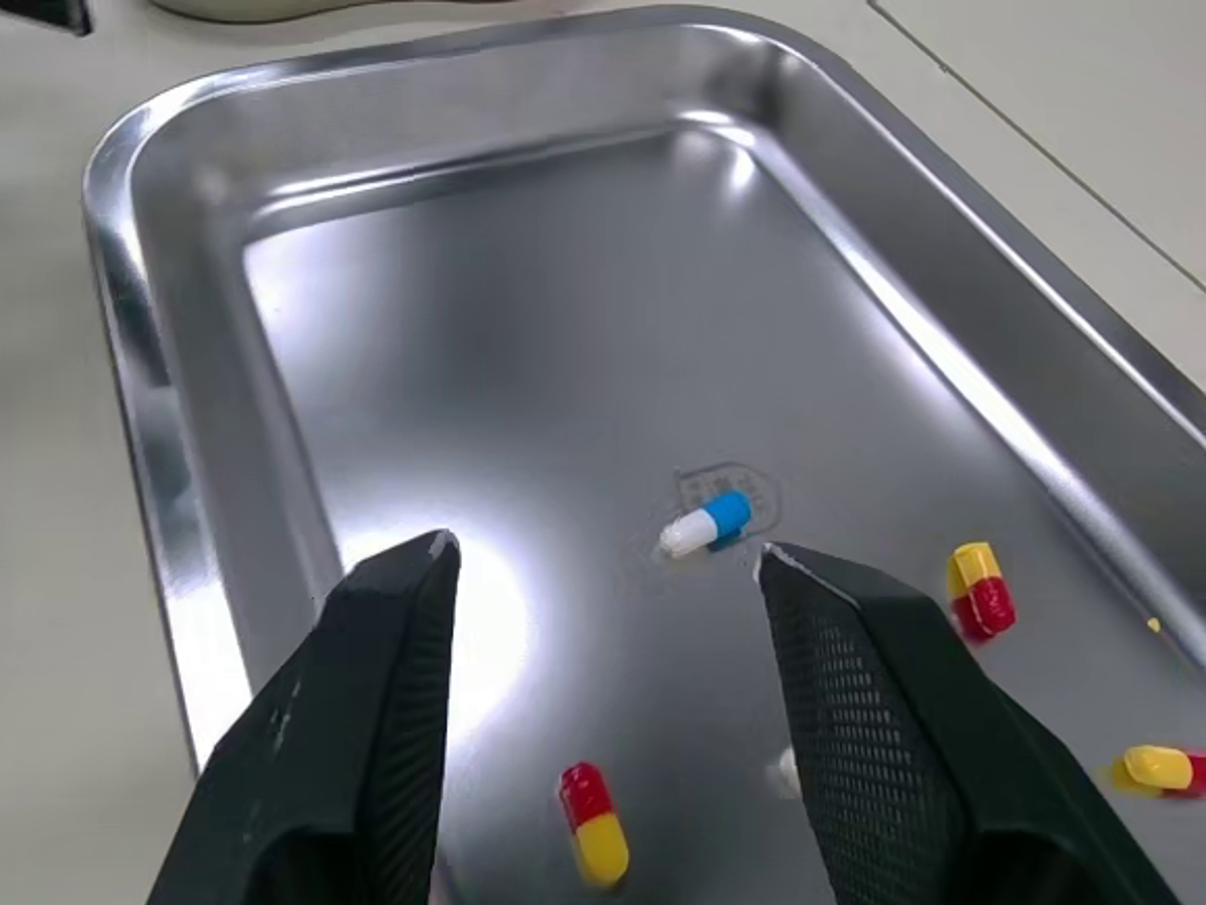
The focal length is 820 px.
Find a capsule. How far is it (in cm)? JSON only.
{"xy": [595, 826], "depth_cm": 13.9}
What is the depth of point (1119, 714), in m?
0.163
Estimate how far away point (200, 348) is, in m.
0.179
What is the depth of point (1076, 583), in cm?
17.9
